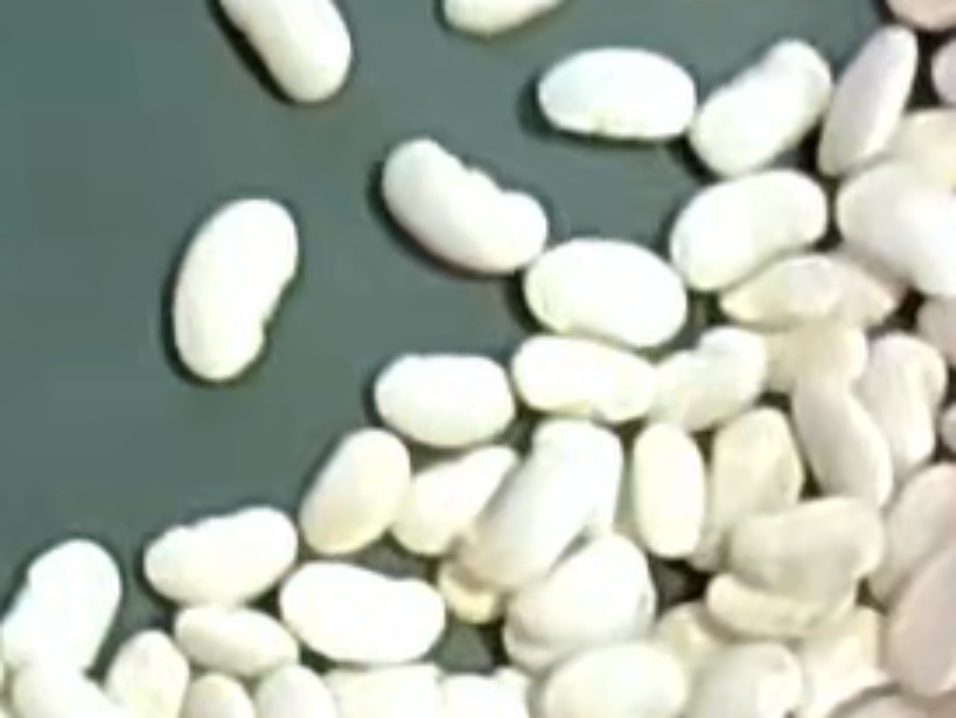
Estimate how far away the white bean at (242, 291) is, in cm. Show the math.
Endpoints: (268, 199), (191, 377)
True size ~ 2.7 cm
Size in pixels = sqrt((268 - 191)**2 + (377 - 199)**2) = 194 px
Focal length ~ 2370 px
Distance from the camera = focal length * true size / size in pixels = 2370 * 2.7 / 194 = 33.0 cm
